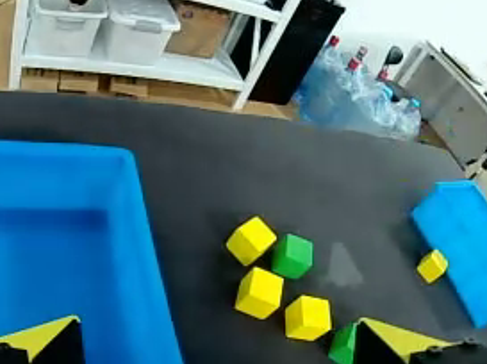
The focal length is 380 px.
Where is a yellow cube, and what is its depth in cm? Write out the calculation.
Position in the image: (261, 289)
Edges: (253, 314), (267, 272)
Size in pixels = sqrt((267 - 253)^2 + (314 - 272)^2) = 44 px
True size ≈ 3.9 cm
Distance from the camera = focal length * true size / size in pixels = 380 * 3.9 / 44 = 33.7 cm
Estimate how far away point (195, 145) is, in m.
0.439
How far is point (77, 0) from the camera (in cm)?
122.2
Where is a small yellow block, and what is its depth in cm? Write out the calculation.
Position in the image: (248, 241)
Edges: (234, 256), (264, 225)
Size in pixels = sqrt((264 - 234)^2 + (256 - 225)^2) = 43 px
True size ≈ 4.0 cm
Distance from the camera = focal length * true size / size in pixels = 380 * 4.0 / 43 = 35.3 cm
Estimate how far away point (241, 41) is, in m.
1.847
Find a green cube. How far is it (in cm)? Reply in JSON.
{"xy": [293, 257], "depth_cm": 34.6}
